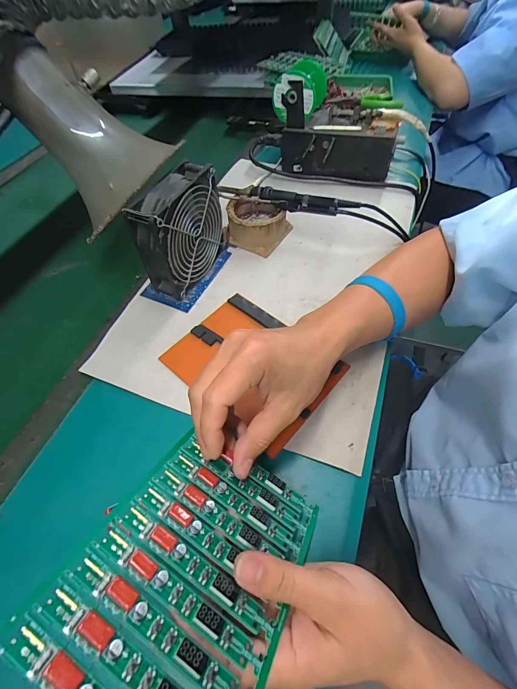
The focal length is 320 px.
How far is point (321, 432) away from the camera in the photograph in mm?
315

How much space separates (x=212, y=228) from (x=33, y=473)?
33.1 cm

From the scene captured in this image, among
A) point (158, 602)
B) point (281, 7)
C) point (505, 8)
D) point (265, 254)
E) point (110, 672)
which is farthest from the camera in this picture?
point (281, 7)

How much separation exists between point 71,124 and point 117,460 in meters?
0.352

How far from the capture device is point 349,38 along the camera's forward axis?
2.974 feet

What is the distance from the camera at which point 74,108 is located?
342mm

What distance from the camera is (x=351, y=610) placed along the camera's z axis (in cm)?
18.7

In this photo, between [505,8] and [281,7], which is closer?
[505,8]

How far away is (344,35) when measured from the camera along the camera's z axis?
899mm

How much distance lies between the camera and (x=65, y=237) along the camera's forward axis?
52.7 cm

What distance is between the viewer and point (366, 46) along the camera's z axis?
973mm

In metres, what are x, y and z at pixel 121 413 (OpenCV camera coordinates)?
(-0.142, 0.072, 0.335)

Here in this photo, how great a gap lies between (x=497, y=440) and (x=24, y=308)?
567mm

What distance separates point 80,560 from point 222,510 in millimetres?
89

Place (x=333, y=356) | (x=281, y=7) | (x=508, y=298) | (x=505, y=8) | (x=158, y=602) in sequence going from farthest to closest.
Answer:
1. (x=281, y=7)
2. (x=505, y=8)
3. (x=508, y=298)
4. (x=333, y=356)
5. (x=158, y=602)

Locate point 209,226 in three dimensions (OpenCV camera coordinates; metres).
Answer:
(-0.062, -0.150, 0.409)

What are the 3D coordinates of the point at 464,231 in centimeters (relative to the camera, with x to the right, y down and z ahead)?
(20.5, -11.3, 32.2)

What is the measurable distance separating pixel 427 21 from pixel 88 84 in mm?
1073

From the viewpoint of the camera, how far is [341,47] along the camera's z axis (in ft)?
2.675

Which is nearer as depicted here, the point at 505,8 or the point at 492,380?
the point at 492,380

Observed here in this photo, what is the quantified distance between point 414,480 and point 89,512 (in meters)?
0.338

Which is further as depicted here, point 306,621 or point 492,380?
point 492,380

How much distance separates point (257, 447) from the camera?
243 millimetres
